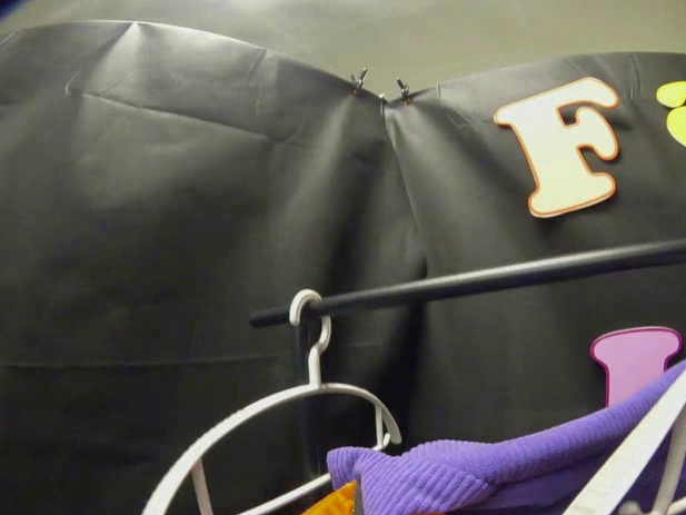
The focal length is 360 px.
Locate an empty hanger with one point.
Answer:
[239,445]

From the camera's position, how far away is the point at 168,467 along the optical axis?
0.877ft

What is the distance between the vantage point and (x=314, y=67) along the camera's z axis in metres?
0.749

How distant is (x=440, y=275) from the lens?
2.107 feet

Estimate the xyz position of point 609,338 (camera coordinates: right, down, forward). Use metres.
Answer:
(0.413, 0.124, 0.423)

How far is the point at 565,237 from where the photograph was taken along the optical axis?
51.6 cm

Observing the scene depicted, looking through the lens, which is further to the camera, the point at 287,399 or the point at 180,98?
the point at 180,98

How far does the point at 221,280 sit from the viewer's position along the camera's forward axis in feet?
1.298

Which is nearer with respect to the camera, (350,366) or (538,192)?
(350,366)

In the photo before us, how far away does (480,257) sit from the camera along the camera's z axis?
0.610 metres

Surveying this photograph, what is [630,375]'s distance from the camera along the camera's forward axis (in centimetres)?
38.2

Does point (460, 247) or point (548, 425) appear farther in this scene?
point (460, 247)

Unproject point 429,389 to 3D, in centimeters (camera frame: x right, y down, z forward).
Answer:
(15.1, 26.0, 56.5)

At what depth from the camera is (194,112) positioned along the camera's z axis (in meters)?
0.465

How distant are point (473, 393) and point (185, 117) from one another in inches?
26.47

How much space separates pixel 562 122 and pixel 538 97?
0.341 feet

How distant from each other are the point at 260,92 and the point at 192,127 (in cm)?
19.5

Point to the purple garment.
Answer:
(542, 468)

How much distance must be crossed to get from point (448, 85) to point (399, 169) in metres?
0.333
